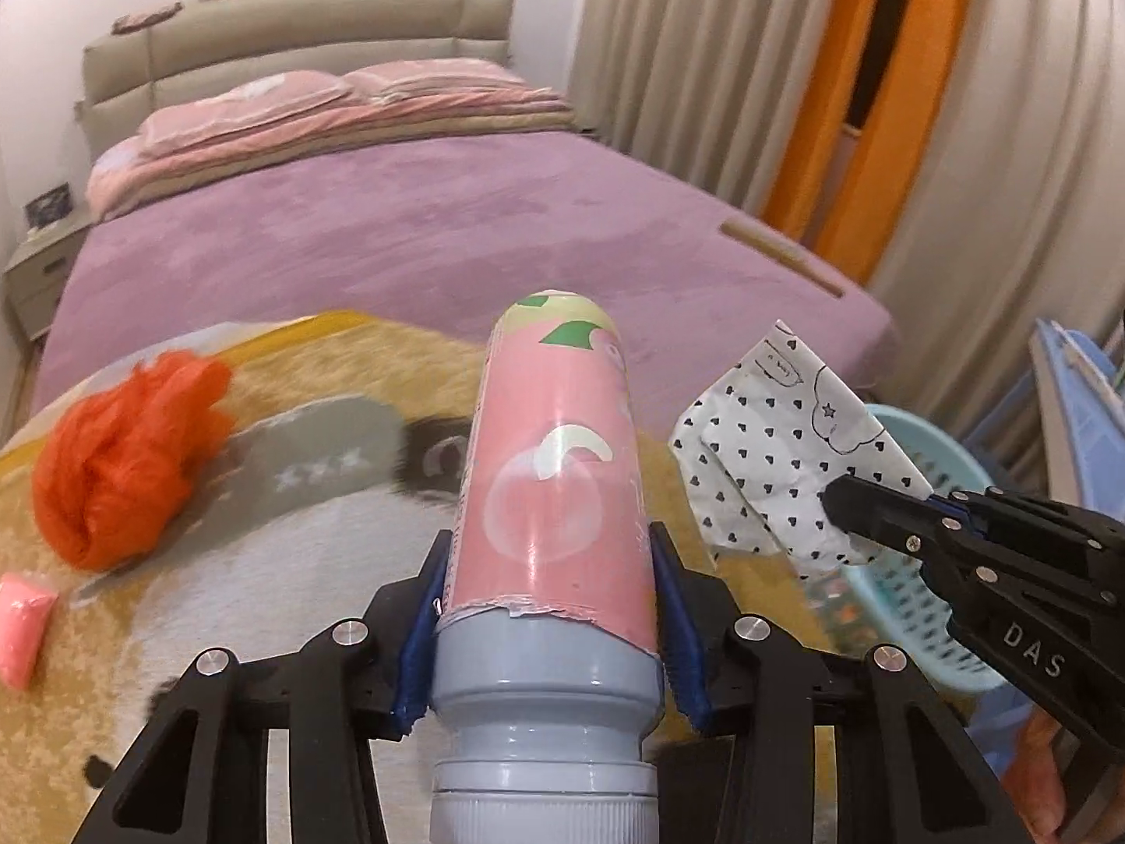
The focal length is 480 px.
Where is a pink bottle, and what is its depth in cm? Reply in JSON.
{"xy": [547, 680], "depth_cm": 7.0}
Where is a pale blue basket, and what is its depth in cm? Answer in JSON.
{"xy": [889, 588], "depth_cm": 41.6}
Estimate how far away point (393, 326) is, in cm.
27.9
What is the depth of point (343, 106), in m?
1.115
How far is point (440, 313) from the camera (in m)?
0.628
